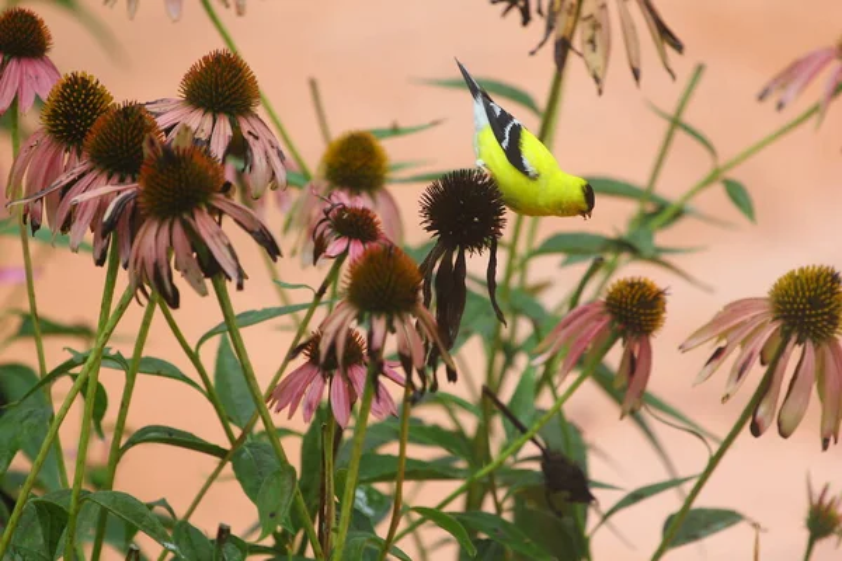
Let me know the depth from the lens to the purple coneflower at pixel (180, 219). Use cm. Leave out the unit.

103.9

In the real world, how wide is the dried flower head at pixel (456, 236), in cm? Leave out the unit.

4.7

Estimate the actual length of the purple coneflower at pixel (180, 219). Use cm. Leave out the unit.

9.3

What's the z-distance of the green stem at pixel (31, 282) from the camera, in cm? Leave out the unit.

120.8

